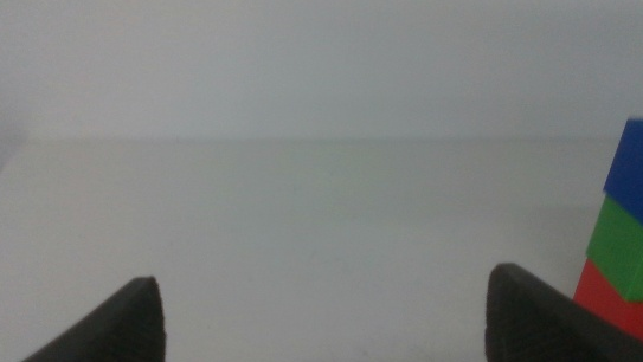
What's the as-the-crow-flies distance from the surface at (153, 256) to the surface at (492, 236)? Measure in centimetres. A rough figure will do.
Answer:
around 31 cm
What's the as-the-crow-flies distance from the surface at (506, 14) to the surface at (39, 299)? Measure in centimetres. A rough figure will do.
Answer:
around 57 cm
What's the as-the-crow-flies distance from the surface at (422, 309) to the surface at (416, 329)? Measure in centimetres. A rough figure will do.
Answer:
around 2 cm
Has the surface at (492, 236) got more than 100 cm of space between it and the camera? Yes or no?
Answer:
no
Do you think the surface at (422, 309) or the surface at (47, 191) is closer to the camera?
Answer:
the surface at (422, 309)
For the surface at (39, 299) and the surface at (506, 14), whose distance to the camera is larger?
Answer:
the surface at (506, 14)
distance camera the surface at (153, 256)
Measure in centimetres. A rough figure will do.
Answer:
around 44 cm
